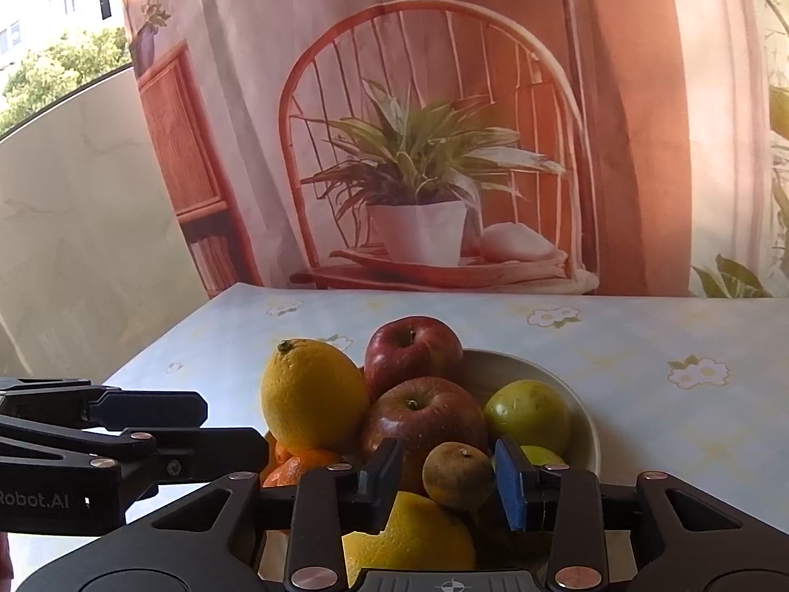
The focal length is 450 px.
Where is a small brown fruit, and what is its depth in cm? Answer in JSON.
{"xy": [459, 475], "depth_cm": 16.1}
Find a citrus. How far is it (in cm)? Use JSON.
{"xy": [309, 394], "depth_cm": 19.6}
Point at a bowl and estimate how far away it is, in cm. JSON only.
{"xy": [510, 367], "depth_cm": 27.9}
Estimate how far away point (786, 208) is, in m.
0.361
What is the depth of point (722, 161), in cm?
37.0
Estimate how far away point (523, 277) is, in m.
0.524
